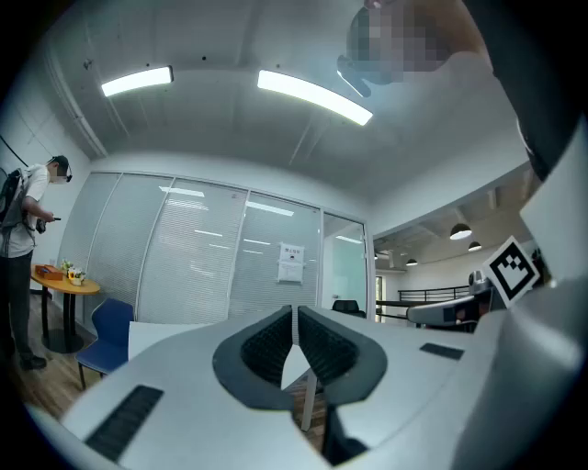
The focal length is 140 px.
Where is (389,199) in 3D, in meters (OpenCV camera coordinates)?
(1.787, -0.685, 2.290)

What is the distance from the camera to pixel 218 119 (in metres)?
1.999

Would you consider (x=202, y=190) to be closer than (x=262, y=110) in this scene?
Yes

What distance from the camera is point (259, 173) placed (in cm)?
208.3

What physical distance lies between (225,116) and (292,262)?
2.915 m

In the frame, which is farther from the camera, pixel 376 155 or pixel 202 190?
pixel 376 155

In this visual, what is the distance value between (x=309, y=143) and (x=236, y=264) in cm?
238.7

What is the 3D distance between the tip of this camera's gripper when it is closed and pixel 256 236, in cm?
173.0

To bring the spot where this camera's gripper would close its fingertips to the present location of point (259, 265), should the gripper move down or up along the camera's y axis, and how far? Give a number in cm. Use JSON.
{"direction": "down", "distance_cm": 32.3}

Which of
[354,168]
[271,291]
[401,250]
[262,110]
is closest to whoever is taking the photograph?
[271,291]

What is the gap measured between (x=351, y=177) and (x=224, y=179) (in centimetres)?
249.8

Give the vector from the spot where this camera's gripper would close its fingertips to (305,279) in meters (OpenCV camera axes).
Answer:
(0.135, 0.543, 1.709)

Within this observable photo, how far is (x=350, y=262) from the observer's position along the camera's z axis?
2.279 m

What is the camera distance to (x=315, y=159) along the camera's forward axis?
8.450ft

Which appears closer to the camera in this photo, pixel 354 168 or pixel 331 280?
pixel 331 280

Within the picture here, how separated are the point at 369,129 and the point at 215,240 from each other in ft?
10.453

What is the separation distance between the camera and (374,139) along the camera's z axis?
2183mm

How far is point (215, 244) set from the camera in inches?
61.42

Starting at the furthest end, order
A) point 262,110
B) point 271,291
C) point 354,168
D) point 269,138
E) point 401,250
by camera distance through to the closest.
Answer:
1. point 401,250
2. point 354,168
3. point 269,138
4. point 262,110
5. point 271,291

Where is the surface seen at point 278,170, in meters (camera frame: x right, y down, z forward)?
(-0.274, -1.120, 2.226)

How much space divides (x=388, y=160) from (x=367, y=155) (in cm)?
45.6

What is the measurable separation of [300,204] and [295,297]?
138.1cm

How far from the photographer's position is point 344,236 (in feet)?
7.819

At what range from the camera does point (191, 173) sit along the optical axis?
171.8cm

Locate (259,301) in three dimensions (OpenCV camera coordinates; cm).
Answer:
(-42.3, 79.2, 153.9)

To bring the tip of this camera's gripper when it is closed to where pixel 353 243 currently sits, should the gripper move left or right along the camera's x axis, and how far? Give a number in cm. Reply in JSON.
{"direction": "right", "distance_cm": 105.4}

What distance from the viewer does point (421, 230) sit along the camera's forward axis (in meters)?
3.690
